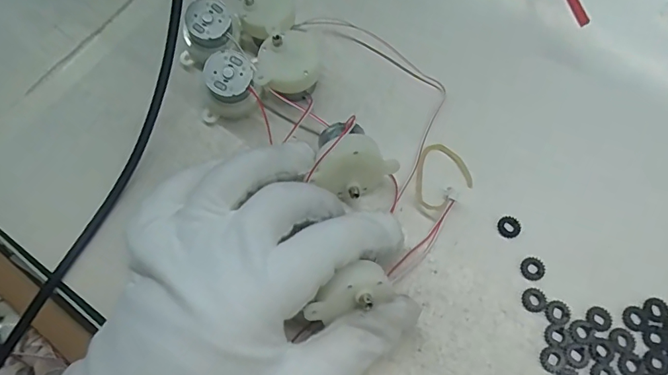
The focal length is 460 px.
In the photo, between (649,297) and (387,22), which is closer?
(649,297)

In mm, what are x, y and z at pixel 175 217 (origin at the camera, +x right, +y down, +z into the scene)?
(-66, 13, 192)

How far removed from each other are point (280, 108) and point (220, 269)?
0.113 m

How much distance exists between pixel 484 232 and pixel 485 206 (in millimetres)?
14

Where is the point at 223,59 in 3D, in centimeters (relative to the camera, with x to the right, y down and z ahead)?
(-5.6, -6.5, 23.5)

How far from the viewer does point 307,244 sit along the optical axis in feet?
0.585

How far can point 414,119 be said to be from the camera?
0.827 ft

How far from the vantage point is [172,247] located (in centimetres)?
18.3

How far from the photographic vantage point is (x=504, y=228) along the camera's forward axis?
222 millimetres

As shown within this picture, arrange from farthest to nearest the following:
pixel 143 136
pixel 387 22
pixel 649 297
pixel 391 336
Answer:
pixel 387 22 > pixel 143 136 > pixel 649 297 > pixel 391 336

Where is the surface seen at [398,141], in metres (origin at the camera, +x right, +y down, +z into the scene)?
(0.034, -0.024, 0.246)

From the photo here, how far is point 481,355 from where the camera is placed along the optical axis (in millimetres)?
202

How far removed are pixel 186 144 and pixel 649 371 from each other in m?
0.250

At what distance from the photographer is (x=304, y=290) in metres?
0.174

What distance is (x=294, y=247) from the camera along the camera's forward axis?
179 millimetres

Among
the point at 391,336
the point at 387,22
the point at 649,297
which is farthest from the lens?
the point at 387,22

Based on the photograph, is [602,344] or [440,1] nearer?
[602,344]

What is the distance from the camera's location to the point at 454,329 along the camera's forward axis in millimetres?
207

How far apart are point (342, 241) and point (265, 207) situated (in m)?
0.035

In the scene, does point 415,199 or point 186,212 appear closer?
point 186,212

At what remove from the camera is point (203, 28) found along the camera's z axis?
248mm

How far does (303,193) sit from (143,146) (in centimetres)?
10.2

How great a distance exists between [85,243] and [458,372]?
18.7cm
